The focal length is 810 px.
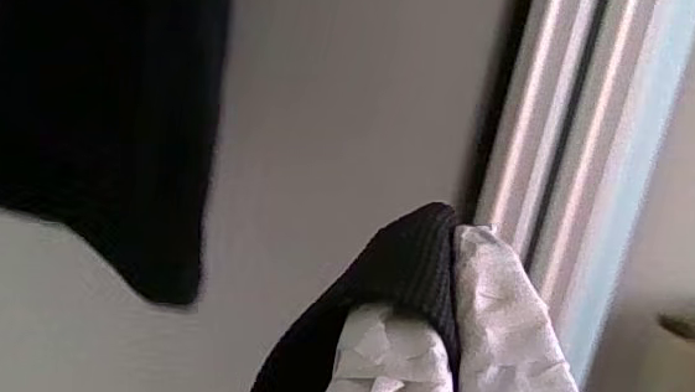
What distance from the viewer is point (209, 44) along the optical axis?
335mm

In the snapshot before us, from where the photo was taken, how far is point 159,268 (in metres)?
0.363

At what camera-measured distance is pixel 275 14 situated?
0.587m

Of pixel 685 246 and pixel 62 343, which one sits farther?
pixel 685 246

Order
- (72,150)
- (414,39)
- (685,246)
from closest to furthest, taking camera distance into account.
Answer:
1. (72,150)
2. (414,39)
3. (685,246)

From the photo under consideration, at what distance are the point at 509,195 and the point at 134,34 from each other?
253mm

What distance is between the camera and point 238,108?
60.5cm

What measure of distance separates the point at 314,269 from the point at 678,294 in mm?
1835

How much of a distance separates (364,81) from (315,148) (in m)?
0.061

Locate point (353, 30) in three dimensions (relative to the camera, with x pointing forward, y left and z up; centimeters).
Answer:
(56.8, -0.4, 11.2)

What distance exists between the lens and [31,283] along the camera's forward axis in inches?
28.10

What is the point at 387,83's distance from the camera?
1.849ft

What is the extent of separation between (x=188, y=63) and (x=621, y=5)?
28.0cm

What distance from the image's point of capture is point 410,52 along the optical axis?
55.5 cm

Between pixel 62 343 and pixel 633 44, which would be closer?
pixel 633 44

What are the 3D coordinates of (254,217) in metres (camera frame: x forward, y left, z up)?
(0.617, 0.071, -0.018)

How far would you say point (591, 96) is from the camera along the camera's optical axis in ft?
1.646

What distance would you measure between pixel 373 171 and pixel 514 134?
4.66 inches

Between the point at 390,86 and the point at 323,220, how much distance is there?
4.28 inches

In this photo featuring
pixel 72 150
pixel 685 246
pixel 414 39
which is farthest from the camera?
pixel 685 246

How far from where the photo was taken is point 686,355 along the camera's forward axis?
1.846m

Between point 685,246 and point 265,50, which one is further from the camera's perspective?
point 685,246

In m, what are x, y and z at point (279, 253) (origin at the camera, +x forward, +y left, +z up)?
(0.613, 0.052, -0.045)
